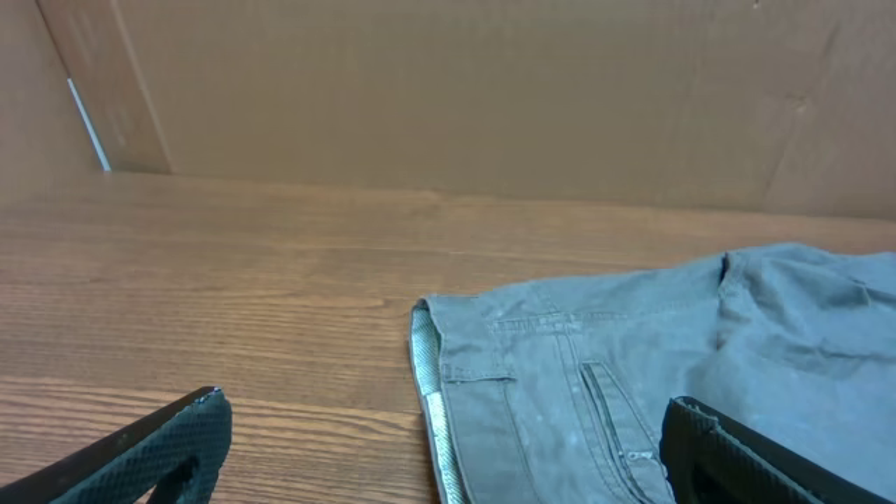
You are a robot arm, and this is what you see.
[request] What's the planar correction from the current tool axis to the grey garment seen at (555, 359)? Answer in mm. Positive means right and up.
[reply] (75, -135)
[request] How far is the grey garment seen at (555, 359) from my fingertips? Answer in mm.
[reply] 240
